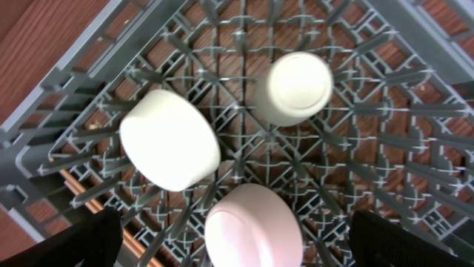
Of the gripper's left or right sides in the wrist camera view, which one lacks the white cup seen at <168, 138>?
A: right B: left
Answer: A
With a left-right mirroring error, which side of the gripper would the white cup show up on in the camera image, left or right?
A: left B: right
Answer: B
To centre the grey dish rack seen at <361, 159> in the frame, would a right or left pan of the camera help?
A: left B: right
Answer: B
